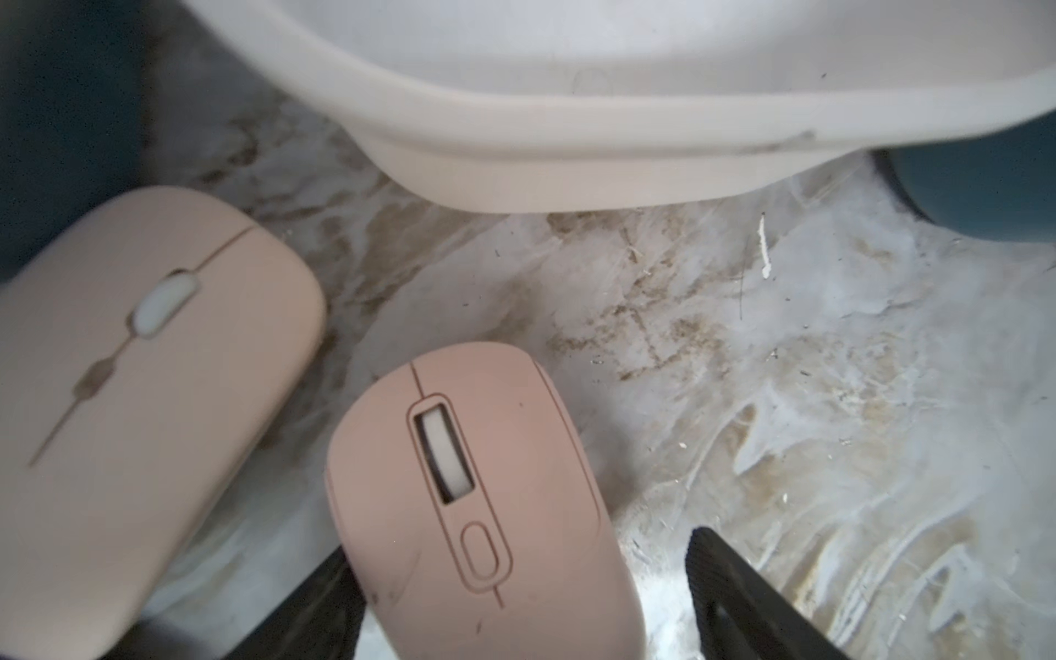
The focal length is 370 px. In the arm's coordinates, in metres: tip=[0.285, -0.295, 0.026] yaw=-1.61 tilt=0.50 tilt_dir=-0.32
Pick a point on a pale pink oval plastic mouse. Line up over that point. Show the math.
Pale pink oval plastic mouse: pixel (493, 573)
Going straight down, the gripper lands at: (521, 552)
Offset right in the image ≈ -0.009 m
Offset up in the image ≈ 0.009 m (measured in the arm's xy plane; from this camera angle, the point appears below the landing spot)
Image right, in the arm's axes = (cos(yaw), sin(yaw)) = (cos(-1.61), sin(-1.61)) = (-0.039, -0.999)
Image up, in the arm's axes = (-sin(yaw), cos(yaw)) = (0.999, -0.039)
Move = offset right * image right + offset up * image up = -0.009 * (-0.039, -0.999) + 0.009 * (0.999, -0.039) = (0.009, 0.009) m
Goal = tip + move = (0.285, -0.295) + (0.009, 0.009) = (0.294, -0.286) m
Distance to move = sqrt(0.009^2 + 0.009^2) = 0.013 m
Lined up before the move (within 0.02 m)? 0.013 < 0.02, so yes
